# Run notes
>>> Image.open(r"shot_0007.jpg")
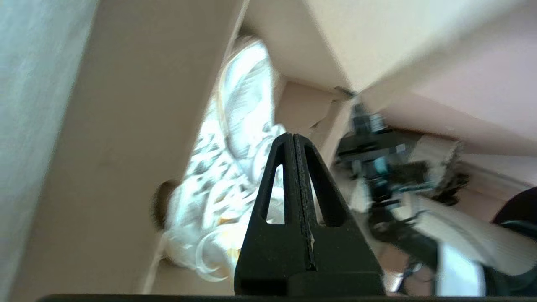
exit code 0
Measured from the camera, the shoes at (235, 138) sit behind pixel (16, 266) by 107 millimeters.
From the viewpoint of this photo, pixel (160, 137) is 173 millimeters away.
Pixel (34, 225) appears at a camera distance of 218 millimeters.
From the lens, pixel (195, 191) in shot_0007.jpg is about 264 millimeters away.
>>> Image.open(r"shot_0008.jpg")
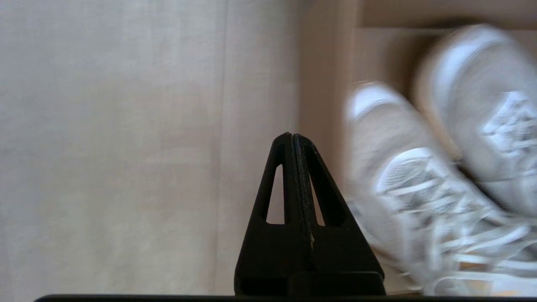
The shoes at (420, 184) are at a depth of 235 millimeters.
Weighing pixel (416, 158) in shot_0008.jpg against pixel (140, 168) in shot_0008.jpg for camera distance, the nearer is pixel (416, 158) in shot_0008.jpg.
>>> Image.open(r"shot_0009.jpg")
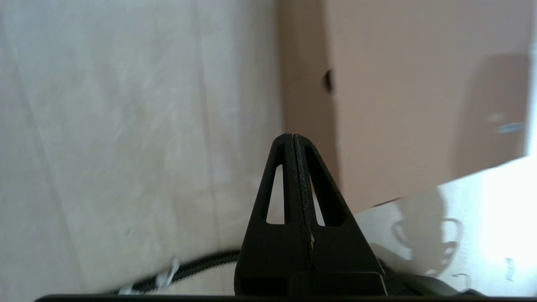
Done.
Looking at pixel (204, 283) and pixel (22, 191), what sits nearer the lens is pixel (22, 191).
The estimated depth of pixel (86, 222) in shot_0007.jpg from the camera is 194 millimeters.
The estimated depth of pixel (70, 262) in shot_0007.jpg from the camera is 198 millimeters.
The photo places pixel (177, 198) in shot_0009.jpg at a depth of 410 millimeters.
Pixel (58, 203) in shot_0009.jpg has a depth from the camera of 358 millimeters.
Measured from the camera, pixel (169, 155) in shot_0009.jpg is 392 millimeters away.
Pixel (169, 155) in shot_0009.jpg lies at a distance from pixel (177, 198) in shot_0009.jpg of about 67 millimeters.
